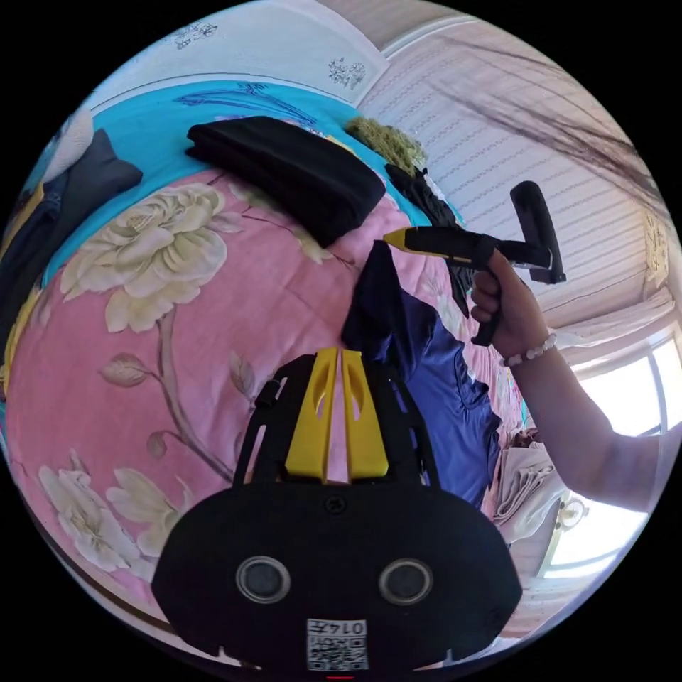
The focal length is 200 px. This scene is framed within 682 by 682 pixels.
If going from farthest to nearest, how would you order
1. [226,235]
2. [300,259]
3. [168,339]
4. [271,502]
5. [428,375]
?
[428,375], [300,259], [226,235], [168,339], [271,502]

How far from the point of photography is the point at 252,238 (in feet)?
0.628

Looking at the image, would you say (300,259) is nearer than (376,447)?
No

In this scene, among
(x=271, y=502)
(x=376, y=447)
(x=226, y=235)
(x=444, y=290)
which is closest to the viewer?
(x=271, y=502)

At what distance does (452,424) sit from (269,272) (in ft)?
1.326

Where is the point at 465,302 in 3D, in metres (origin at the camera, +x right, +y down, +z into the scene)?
(0.369, -0.138, 0.535)

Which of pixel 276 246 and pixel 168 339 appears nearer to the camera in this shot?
pixel 168 339

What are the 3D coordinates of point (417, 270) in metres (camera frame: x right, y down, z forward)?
(0.155, -0.164, 0.391)

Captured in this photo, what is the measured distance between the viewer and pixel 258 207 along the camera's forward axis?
0.672 ft

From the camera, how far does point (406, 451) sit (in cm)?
6.5

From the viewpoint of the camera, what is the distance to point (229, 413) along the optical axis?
0.136 meters

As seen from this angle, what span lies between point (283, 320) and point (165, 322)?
0.358 feet

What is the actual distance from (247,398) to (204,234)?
0.173 m

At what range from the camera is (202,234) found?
0.156 m

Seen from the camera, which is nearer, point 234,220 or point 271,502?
point 271,502

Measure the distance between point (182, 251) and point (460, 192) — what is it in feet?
6.138

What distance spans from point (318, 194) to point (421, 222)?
19.63 inches

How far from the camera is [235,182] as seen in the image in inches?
7.51

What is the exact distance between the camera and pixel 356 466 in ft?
0.200

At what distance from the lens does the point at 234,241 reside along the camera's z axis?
0.178 meters

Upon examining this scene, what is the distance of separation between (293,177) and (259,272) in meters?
0.130

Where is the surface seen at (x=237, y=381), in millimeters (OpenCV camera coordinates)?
(-87, 28, 148)

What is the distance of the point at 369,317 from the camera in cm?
25.0
